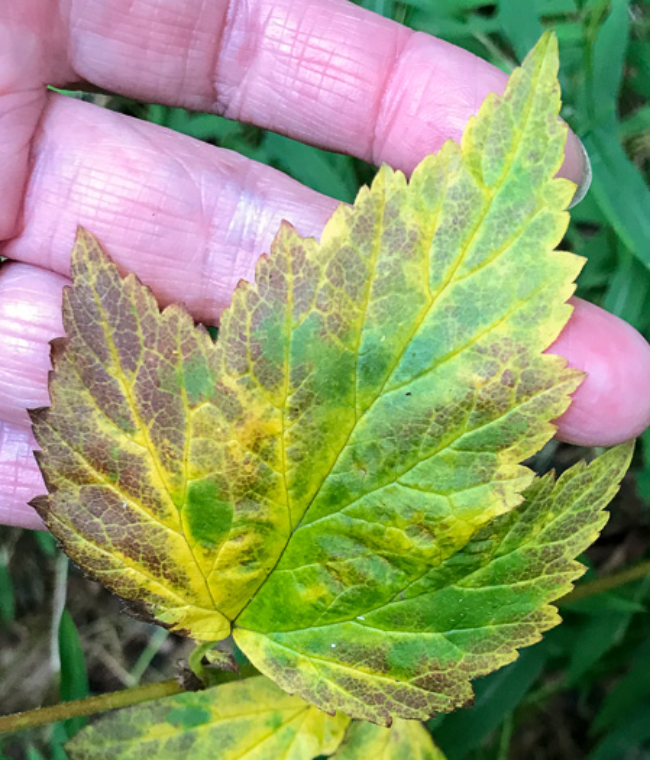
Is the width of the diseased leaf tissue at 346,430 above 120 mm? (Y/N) N
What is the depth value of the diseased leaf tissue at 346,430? 170 mm
